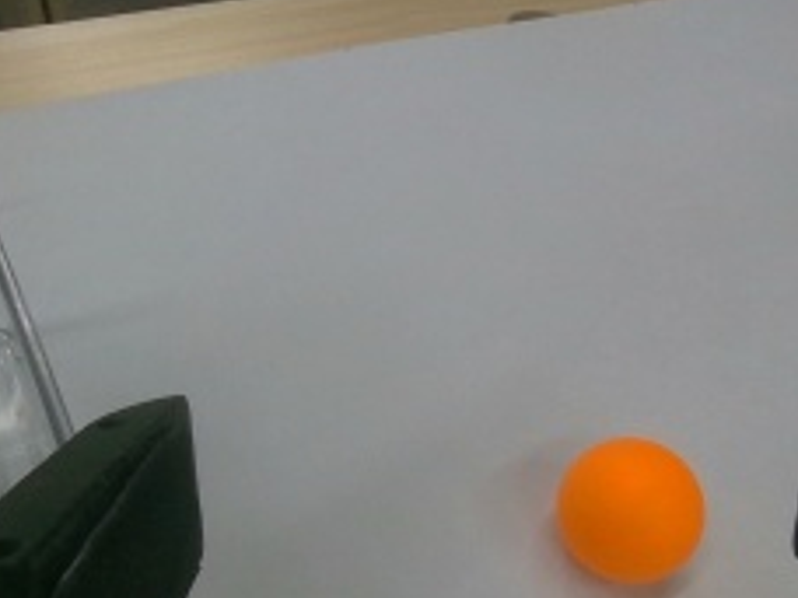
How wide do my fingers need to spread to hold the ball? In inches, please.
1.5 inches.
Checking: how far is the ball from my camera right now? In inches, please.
7.7 inches.
